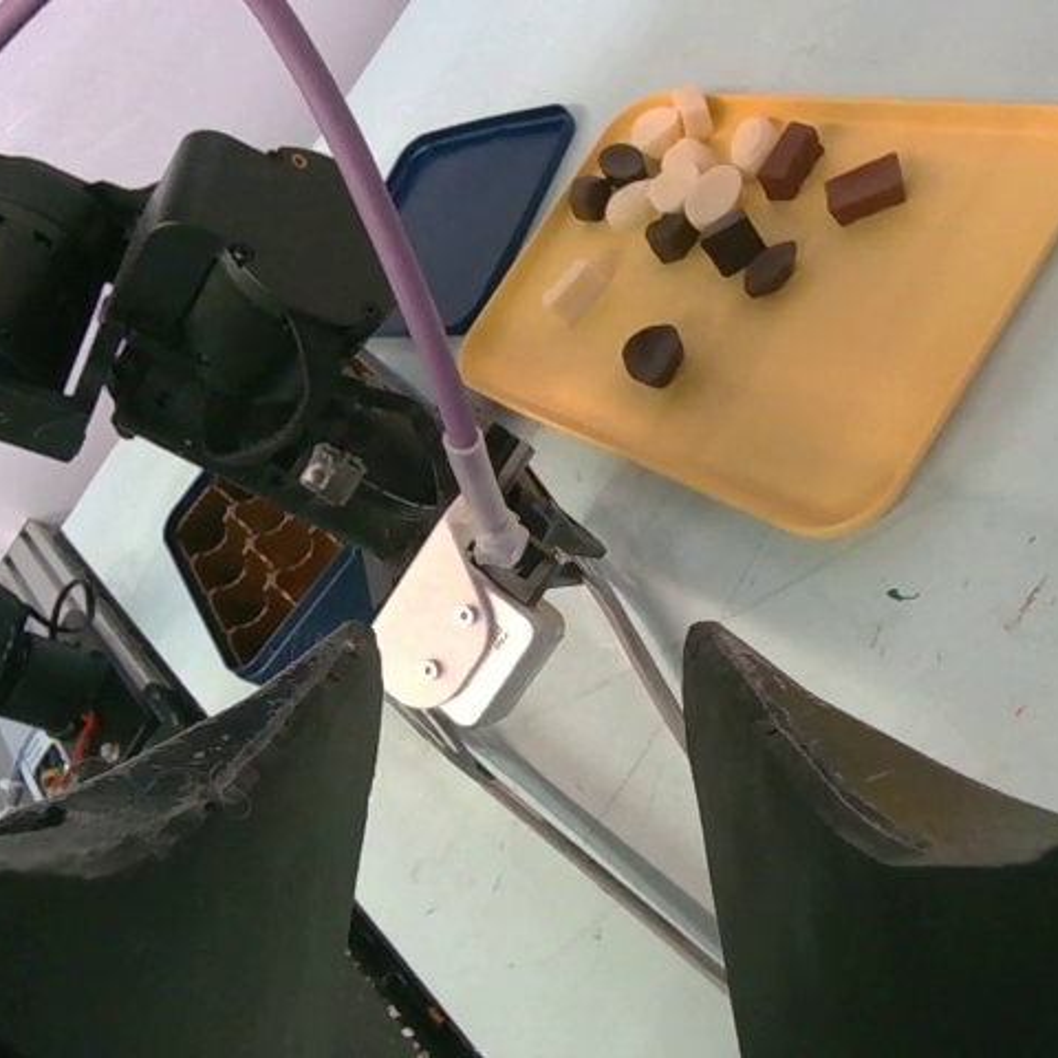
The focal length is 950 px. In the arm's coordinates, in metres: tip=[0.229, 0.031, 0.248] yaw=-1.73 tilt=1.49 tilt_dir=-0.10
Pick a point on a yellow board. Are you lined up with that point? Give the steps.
Yellow board: pixel (801, 413)
Where the gripper would land if lowered straight down: (959, 912)
Gap right in the picture ≈ -0.017 m
Gap up in the picture ≈ 0.218 m
Picture right, in the arm's axes = (cos(yaw), sin(yaw)) = (cos(-1.73), sin(-1.73)) = (-0.159, -0.987)
Picture up, in the arm's axes = (-sin(yaw), cos(yaw)) = (0.987, -0.159)
Move = gap right * picture right + gap up * picture up = -0.017 * (-0.159, -0.987) + 0.218 * (0.987, -0.159) = (0.218, -0.018) m
Target = tip + move = (0.229, 0.031) + (0.218, -0.018) = (0.447, 0.013) m
Distance to move = sqrt(0.218^2 + (-0.018)^2) = 0.219 m
Lined up (within 0.02 m)? 0.219 >= 0.02, so no
